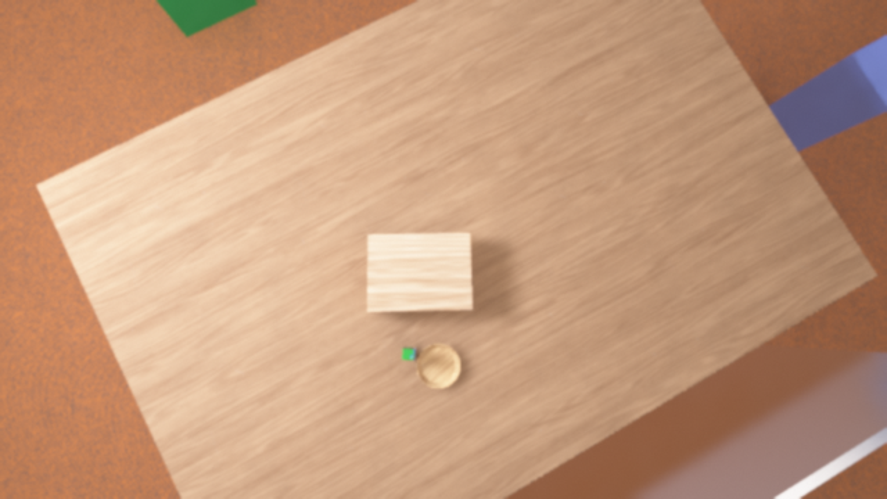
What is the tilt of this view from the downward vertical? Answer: 8°
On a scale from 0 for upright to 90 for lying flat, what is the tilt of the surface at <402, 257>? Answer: 90°
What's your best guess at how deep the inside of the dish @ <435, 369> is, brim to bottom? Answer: 11 mm
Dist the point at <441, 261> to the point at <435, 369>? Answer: 209 mm
